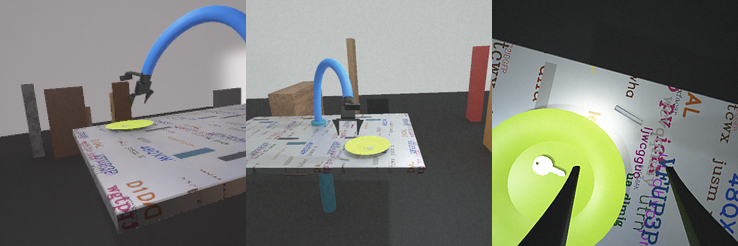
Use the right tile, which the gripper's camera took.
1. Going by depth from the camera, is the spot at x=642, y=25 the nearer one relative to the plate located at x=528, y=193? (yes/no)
No.
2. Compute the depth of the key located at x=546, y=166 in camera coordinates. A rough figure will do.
The camera is 18 cm from the key located at x=546, y=166.
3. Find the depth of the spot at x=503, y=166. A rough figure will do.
Estimated at 17 cm.
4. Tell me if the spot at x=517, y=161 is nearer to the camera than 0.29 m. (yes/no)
Yes.
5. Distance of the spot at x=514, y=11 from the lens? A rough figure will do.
74 cm or so.
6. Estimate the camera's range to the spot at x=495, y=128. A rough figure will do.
16 cm or so.
